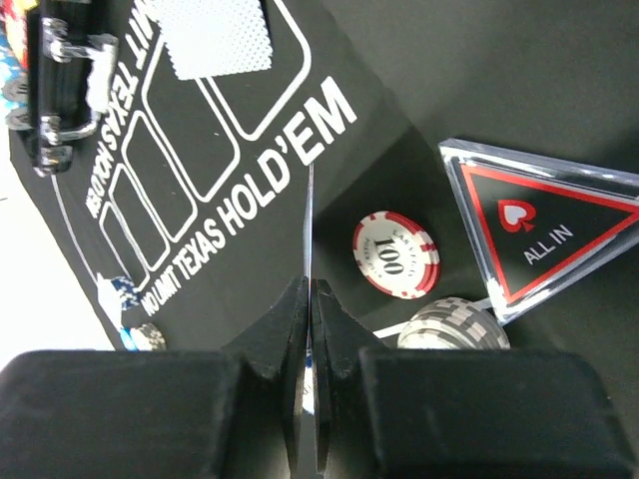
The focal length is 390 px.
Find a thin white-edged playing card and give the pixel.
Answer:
(309, 215)

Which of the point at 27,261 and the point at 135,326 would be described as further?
the point at 27,261

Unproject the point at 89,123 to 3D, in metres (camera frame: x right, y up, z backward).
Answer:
(-0.204, 0.103, -0.349)

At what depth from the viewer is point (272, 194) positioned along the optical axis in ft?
0.732

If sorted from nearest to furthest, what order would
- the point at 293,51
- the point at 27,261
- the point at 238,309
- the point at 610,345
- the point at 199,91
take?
the point at 610,345, the point at 293,51, the point at 199,91, the point at 238,309, the point at 27,261

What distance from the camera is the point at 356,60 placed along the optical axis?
0.156 m

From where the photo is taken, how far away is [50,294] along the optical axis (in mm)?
815

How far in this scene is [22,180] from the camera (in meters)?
0.660

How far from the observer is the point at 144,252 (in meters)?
0.393

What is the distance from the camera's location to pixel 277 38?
0.179 metres

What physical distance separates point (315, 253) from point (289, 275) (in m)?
0.033

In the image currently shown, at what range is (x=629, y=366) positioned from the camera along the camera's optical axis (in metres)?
0.128

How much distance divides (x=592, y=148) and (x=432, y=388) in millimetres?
114

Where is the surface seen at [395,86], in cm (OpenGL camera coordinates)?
(3.0, 5.8, -14.9)

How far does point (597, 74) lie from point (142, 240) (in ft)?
1.239

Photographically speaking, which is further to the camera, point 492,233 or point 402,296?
point 402,296

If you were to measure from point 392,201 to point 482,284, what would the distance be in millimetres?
50

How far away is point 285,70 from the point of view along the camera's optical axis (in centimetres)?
18.3
